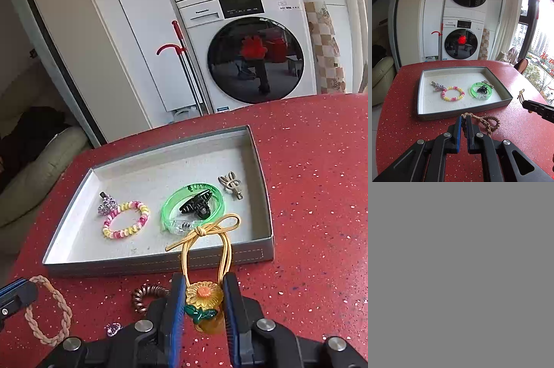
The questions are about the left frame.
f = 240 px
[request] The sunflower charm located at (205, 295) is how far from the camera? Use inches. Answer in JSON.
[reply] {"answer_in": 4.2}
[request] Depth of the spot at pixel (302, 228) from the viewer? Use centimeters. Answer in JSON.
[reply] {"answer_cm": 21.9}
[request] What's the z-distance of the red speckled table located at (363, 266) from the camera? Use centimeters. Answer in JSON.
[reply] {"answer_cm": 16.2}
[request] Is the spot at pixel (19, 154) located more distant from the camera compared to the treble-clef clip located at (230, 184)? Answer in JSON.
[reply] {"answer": true}
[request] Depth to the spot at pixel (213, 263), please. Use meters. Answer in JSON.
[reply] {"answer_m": 0.215}
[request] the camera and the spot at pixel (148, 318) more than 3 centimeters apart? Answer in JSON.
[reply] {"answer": true}
